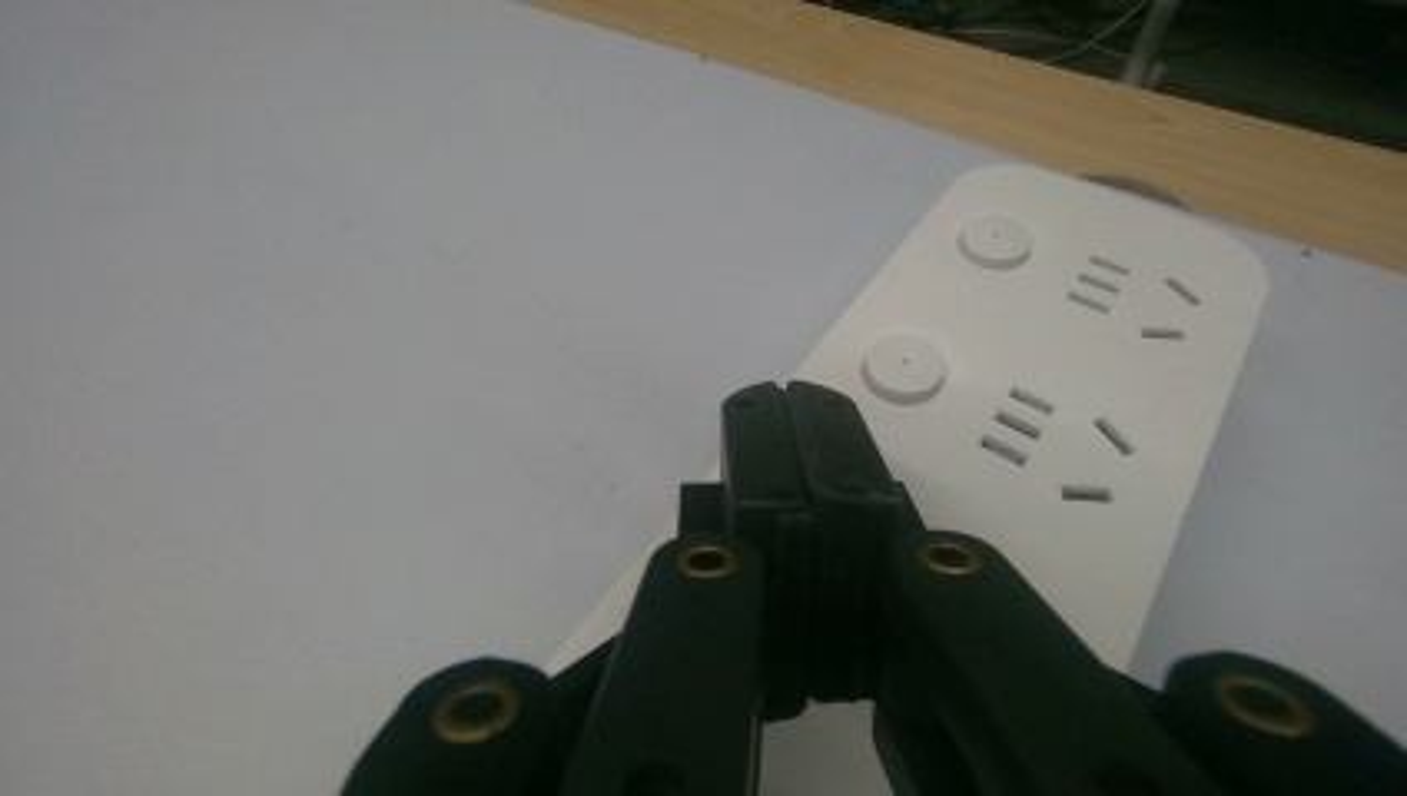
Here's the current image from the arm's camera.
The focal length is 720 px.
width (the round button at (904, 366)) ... 1.4 centimeters
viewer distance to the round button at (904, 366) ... 13.2 centimeters
